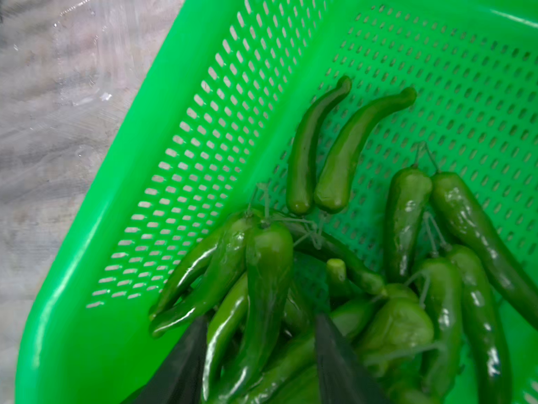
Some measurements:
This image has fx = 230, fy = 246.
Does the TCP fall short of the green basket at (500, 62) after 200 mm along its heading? no
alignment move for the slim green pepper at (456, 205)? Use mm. right: 111 mm and up: 25 mm
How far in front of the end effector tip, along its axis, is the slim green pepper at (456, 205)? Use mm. about 56 mm
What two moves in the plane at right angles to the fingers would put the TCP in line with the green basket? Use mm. right: 161 mm and up: 95 mm
